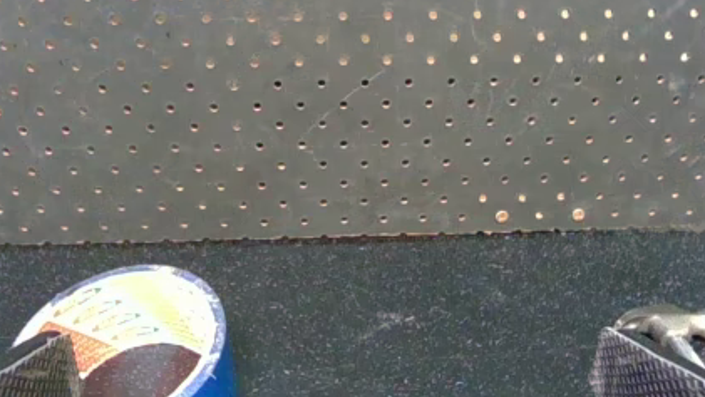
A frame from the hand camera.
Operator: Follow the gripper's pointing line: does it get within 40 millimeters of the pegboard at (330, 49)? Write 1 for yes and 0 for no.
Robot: 1
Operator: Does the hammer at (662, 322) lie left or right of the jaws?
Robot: right
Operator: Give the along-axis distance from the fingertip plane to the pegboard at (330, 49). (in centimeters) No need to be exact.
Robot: 24
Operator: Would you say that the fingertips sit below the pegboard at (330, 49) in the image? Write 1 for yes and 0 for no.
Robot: 1
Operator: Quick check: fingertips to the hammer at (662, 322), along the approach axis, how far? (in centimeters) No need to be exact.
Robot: 14
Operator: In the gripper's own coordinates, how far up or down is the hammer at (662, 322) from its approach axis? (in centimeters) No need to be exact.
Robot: down by 13
